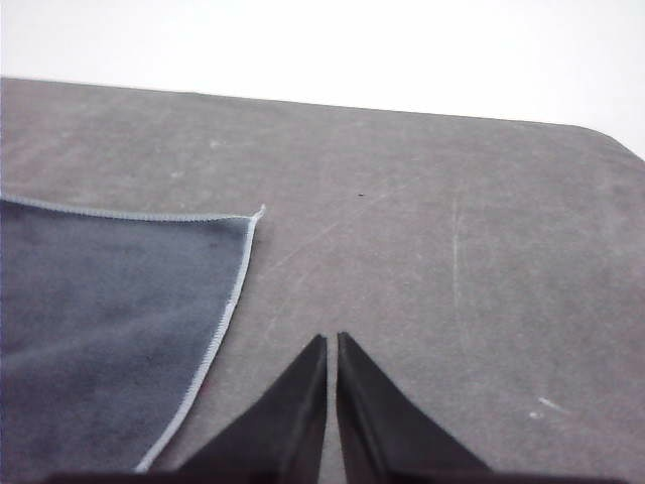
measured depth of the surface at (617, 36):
0.632 m
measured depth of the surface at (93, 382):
0.247 m
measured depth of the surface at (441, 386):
0.263 m
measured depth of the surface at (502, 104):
0.690 m
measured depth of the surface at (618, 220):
0.453 m
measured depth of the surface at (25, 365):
0.253 m
